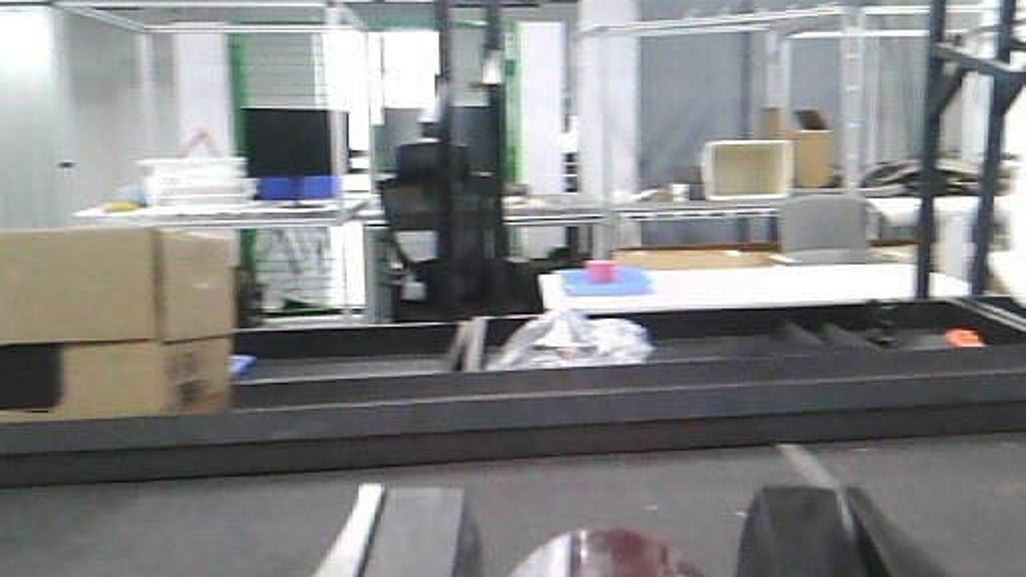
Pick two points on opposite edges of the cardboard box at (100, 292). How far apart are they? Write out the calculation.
Real size ≈ 12.5 cm
Edges: (99, 229), (101, 341)
Size in pixels = √((101 − 99)² + (341 − 229)²) = 112 px
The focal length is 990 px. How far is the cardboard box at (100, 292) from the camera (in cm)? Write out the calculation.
Depth = focal length × real size / size in pixels = 990 × 12.5 / 112 = 110.5 cm
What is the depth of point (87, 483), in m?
1.088
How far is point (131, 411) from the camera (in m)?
1.098
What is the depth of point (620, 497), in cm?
99.7
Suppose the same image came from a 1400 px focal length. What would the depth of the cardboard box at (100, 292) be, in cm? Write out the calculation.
Depth = focal length × real size / size in pixels = 1400 × 12.5 / 112 = 156.2 cm
